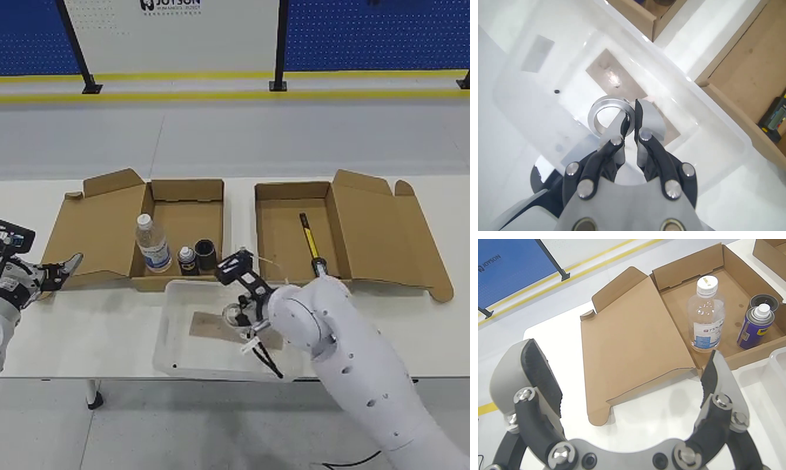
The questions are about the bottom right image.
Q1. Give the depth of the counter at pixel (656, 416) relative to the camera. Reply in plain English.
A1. Somewhere near 35.5 centimetres.

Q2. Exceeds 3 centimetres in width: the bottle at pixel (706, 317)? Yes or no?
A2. Yes

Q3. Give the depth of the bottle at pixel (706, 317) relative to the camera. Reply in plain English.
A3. Its depth is about 28.9 centimetres.

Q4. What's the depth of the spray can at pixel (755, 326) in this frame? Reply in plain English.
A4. About 29.5 centimetres.

